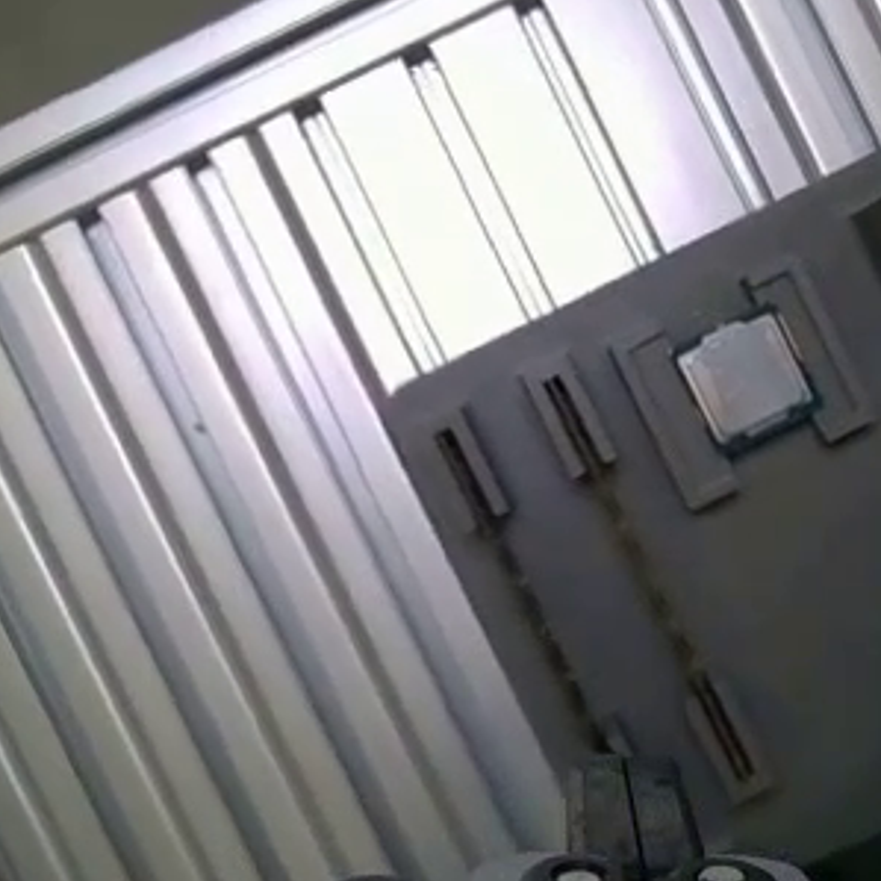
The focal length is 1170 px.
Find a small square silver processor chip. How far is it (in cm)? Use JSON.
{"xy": [746, 378], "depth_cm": 35.7}
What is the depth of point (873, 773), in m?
0.370
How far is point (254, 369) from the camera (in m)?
0.377
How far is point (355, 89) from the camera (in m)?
0.375
